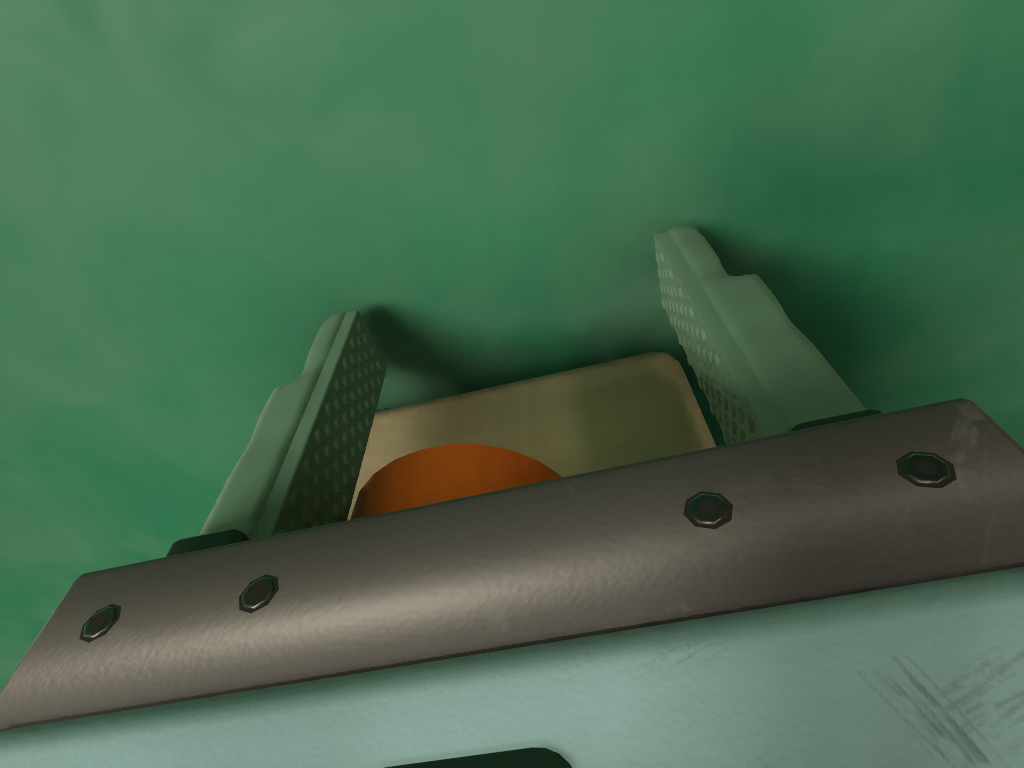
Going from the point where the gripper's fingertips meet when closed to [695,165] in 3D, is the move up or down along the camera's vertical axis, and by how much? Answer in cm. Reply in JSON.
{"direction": "up", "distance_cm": 3.2}

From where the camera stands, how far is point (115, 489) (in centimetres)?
20.3

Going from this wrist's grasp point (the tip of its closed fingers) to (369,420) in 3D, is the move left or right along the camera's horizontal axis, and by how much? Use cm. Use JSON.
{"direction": "left", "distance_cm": 3.4}

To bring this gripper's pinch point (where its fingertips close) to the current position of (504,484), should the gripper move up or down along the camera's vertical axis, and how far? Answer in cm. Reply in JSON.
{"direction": "down", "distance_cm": 3.9}

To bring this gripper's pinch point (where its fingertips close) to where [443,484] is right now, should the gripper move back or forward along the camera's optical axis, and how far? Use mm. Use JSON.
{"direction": "back", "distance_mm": 44}

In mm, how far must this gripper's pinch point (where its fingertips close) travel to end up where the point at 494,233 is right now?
19

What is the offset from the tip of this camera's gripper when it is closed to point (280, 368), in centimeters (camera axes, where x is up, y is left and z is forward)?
(-1.6, 6.9, 2.2)

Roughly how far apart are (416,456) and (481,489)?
1.7 centimetres

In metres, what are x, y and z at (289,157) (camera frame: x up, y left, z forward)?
(0.054, 0.053, 0.137)

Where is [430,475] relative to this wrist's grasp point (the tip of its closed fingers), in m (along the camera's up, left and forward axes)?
(-0.038, 0.015, -0.042)

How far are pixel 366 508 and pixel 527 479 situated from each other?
0.032 meters

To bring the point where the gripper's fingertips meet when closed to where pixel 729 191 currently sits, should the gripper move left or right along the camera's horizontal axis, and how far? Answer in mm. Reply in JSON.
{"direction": "right", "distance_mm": 54}

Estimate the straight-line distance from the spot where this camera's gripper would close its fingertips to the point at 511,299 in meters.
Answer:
0.009

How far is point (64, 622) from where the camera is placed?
70 millimetres

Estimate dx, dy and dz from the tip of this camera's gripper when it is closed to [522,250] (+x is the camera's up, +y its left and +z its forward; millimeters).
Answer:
(15, -3, 0)

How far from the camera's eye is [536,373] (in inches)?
6.91

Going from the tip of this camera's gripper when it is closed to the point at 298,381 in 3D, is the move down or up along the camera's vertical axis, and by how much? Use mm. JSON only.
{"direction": "down", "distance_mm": 20}

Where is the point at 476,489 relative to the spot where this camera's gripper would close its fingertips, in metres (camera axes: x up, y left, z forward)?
(-0.040, 0.006, -0.045)

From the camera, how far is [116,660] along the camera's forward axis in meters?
0.064

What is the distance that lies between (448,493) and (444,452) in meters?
0.011
